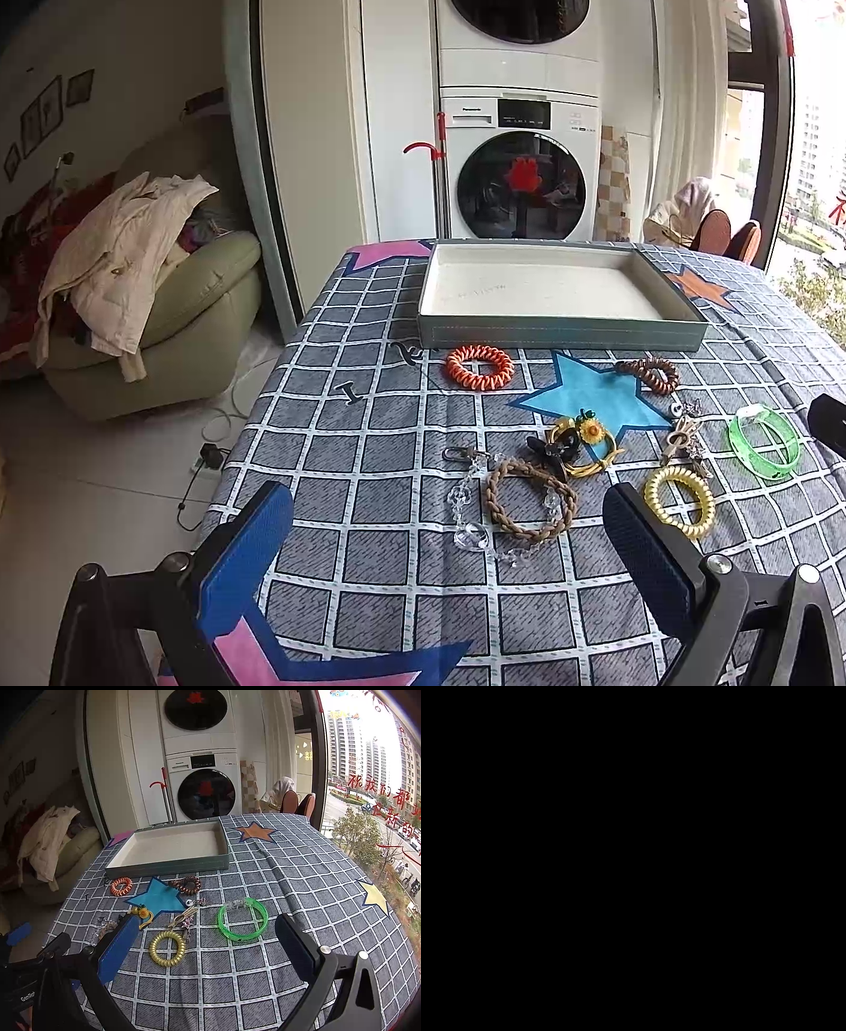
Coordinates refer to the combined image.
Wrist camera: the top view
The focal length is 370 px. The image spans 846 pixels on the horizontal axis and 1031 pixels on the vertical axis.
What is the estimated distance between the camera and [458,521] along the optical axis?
0.636ft

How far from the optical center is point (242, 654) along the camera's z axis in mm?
124

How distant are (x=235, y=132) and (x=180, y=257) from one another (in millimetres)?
418

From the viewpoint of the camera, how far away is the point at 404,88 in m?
1.10

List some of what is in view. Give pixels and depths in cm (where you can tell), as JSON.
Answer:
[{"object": "clear bead chain", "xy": [473, 508]}, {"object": "yellow sunflower ring", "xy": [590, 436]}, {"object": "braided brown band", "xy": [530, 509]}, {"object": "desk", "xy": [382, 616], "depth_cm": 15.0}]

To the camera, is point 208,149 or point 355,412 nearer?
point 355,412

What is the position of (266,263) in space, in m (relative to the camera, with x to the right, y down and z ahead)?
(-0.536, -0.279, 1.171)

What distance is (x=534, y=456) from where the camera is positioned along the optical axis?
22.8 cm

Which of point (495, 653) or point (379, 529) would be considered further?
point (379, 529)

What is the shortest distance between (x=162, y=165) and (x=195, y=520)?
51.46 inches

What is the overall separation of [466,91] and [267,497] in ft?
4.48

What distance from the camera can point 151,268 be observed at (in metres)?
0.81

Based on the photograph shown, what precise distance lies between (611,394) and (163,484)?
116.5 centimetres

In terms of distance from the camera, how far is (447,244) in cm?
49.7

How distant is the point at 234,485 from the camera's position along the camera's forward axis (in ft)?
0.73

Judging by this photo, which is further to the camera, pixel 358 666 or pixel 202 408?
pixel 202 408

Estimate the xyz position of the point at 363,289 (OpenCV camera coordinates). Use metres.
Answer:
(-0.075, -0.068, 0.467)

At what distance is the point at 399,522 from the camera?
19.6cm
